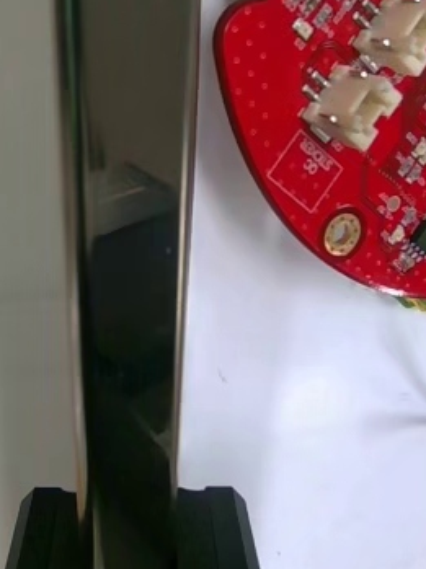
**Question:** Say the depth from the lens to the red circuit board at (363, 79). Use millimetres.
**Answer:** 113 millimetres

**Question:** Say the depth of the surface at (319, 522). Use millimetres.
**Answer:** 189 millimetres

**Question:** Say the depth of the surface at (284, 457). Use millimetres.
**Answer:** 172 millimetres

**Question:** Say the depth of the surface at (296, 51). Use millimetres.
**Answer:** 110 millimetres

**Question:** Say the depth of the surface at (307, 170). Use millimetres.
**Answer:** 121 millimetres

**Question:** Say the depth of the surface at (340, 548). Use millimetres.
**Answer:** 200 millimetres

